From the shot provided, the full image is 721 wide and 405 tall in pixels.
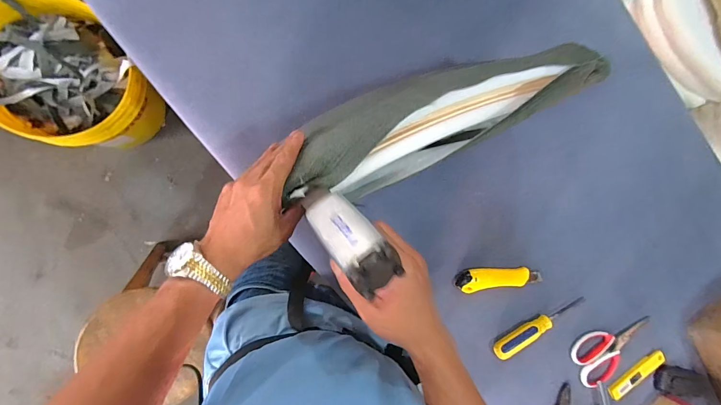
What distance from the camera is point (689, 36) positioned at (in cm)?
109.3

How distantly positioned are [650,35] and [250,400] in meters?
1.507

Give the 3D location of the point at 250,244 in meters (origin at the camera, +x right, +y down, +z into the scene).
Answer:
(-0.106, 0.040, 0.339)

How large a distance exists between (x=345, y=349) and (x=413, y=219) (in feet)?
0.865

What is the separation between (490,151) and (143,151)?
1.066m

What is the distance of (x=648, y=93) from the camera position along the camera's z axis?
0.666 metres

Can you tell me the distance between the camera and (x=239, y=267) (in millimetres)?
339

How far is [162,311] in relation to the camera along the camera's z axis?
0.986ft

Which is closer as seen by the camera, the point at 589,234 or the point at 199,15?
the point at 199,15

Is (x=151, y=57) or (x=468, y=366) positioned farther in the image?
(x=468, y=366)

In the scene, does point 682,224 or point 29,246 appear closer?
point 682,224

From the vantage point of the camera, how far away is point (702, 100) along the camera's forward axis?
1.203 meters

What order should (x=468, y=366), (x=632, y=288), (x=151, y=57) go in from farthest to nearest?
1. (x=632, y=288)
2. (x=468, y=366)
3. (x=151, y=57)

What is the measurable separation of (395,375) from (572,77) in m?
0.383

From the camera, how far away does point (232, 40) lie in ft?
1.684

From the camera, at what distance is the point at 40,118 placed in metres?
0.799

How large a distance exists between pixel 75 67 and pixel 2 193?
61.1cm

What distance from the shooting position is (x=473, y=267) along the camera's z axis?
0.610 metres

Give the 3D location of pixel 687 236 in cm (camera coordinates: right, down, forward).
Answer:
(65.2, 6.7, 70.2)

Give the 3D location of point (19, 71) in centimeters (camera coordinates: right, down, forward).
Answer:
(-73.4, -28.3, 75.9)

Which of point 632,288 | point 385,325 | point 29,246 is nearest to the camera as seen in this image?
point 385,325

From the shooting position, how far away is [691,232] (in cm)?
70.1

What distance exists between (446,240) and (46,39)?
0.930 m
